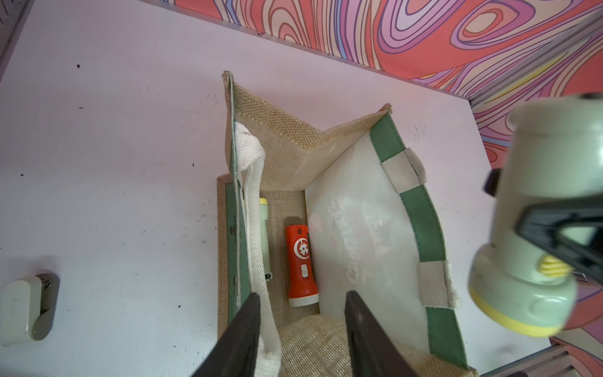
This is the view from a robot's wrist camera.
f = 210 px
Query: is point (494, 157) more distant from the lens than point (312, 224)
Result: yes
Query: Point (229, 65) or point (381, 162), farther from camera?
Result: point (229, 65)
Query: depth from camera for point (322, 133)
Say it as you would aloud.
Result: one hundred ninety-nine millimetres
